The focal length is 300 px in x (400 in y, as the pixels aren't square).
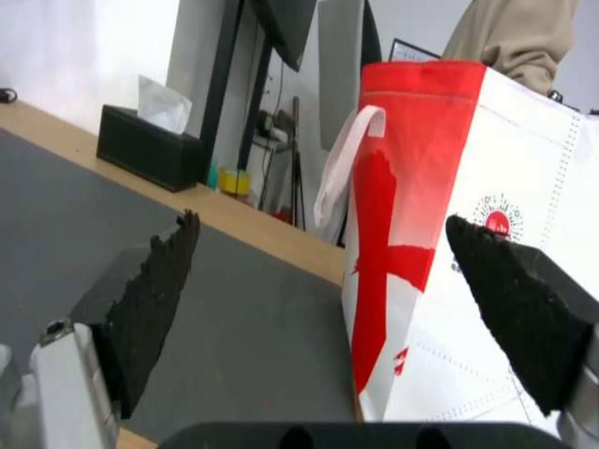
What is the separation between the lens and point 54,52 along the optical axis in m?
0.845

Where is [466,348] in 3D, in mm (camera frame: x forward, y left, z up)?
(287, -158, -89)

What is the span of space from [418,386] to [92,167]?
0.692 meters

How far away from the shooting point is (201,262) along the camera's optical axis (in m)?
0.500

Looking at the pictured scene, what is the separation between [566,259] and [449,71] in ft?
0.532

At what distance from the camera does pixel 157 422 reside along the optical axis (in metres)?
0.268

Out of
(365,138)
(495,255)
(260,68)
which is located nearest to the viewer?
(495,255)

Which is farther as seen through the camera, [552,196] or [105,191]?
[105,191]

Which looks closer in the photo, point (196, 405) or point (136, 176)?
point (196, 405)

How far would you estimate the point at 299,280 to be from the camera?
59.3cm

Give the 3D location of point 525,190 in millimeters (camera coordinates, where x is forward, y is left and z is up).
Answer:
(263, -196, 22)

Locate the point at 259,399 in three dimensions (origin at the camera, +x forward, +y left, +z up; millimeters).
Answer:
(330, 46, -144)

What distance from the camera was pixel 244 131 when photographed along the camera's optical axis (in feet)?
4.877

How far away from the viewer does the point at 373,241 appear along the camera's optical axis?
329 mm

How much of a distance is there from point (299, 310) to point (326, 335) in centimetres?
5.7

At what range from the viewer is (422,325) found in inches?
11.35

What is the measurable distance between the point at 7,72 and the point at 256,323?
100.2cm

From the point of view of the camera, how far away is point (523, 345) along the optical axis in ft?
0.287

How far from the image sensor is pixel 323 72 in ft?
6.174

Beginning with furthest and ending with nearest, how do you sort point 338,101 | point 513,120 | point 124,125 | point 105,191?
point 338,101 → point 124,125 → point 105,191 → point 513,120

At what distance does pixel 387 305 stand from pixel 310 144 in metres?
2.676

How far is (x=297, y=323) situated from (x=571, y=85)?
10.813ft
